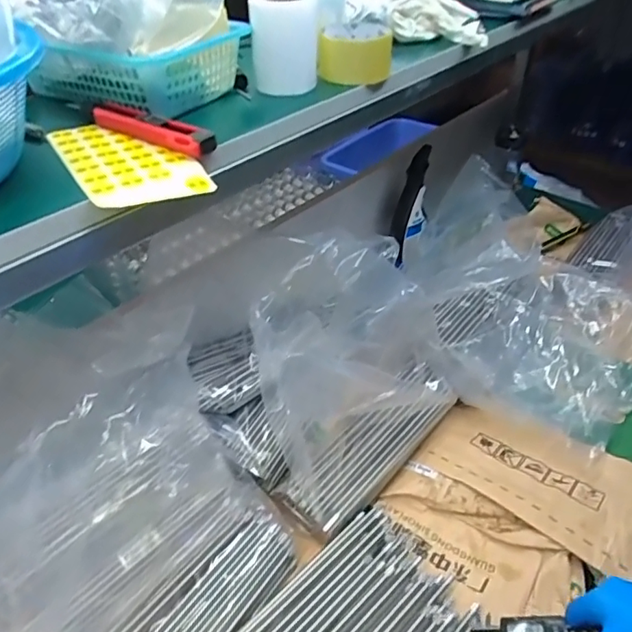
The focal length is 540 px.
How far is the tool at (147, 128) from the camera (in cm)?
47.8
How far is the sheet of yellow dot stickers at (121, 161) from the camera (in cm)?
45.1
